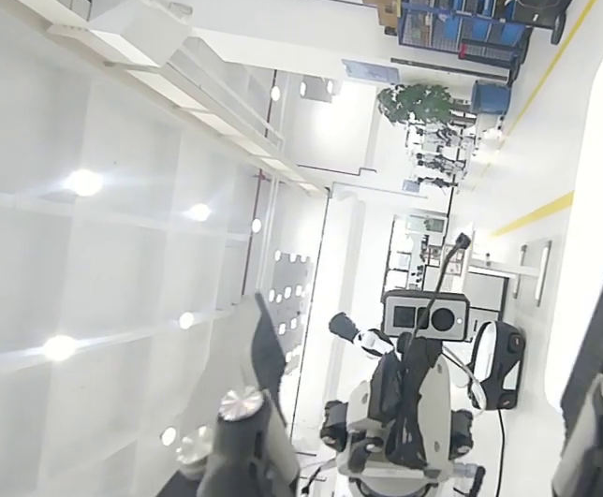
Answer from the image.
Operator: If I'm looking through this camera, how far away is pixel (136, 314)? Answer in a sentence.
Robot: The scene depth at pixel (136, 314) is 6.65 metres.
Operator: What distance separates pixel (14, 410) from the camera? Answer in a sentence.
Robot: The distance from the camera to pixel (14, 410) is 5.31 metres.
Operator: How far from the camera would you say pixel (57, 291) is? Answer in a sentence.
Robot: From where the picture was taken, pixel (57, 291) is about 5.78 metres away.
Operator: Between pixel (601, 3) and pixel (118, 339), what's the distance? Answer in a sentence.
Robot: The distance of pixel (601, 3) from pixel (118, 339) is about 6.40 metres.
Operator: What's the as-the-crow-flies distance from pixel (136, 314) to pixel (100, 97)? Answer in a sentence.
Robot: The 3D distance between pixel (136, 314) and pixel (100, 97) comes to 2.80 metres.
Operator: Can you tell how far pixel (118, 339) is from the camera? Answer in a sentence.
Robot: The estimated depth of pixel (118, 339) from the camera is 6.33 metres.
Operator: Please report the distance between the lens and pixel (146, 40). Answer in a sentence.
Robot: Along the camera's viewing axis, pixel (146, 40) is 5.36 metres out.
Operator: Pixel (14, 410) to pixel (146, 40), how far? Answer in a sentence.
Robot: The straight-line distance between pixel (14, 410) and pixel (146, 40) is 4.14 metres.
